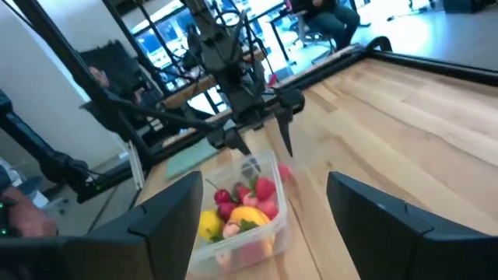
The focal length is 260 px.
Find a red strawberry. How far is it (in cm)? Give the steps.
Pixel: (265, 189)
Endpoints: (256, 181), (269, 195)
Span in the image = √((269 − 256)² + (195 − 181)²) = 19 px
True span ≈ 2.8 cm
Distance from the camera = focal length × true span ÷ span in the image = 260 × 2.8 ÷ 19 = 38.3 cm
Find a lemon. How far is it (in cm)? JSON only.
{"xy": [212, 225], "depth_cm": 36.7}
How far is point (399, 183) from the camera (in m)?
0.324
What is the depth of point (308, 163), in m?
0.445
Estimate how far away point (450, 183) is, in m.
0.292
